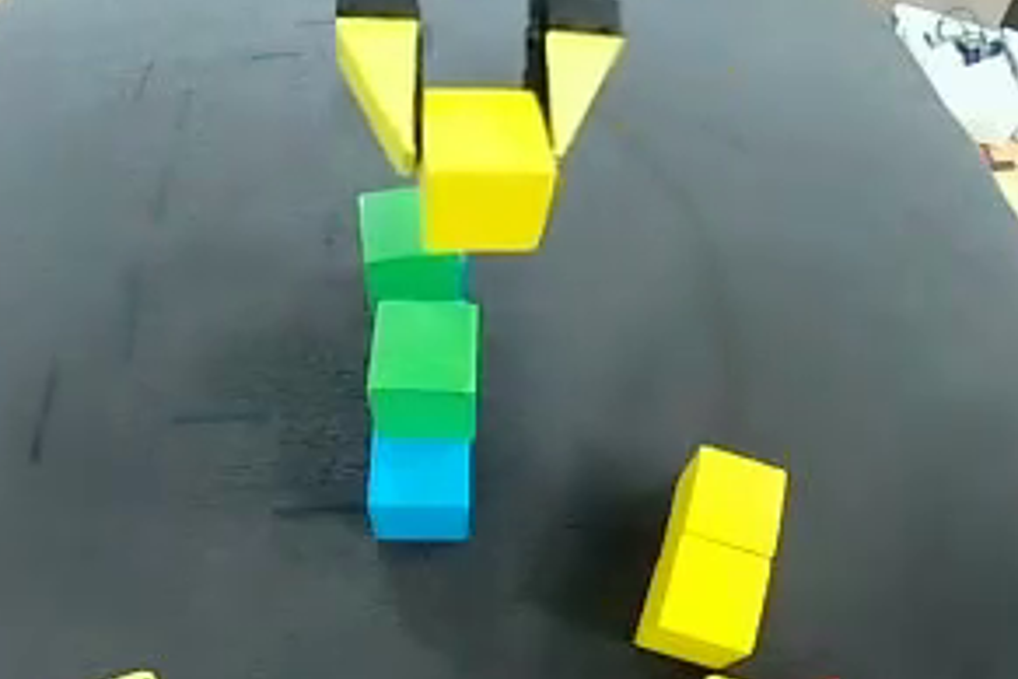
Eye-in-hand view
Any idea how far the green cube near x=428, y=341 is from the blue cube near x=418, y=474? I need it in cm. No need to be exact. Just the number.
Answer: 4
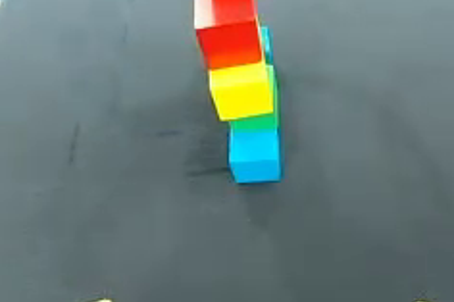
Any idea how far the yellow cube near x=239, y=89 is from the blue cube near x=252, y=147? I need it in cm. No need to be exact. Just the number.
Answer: 5
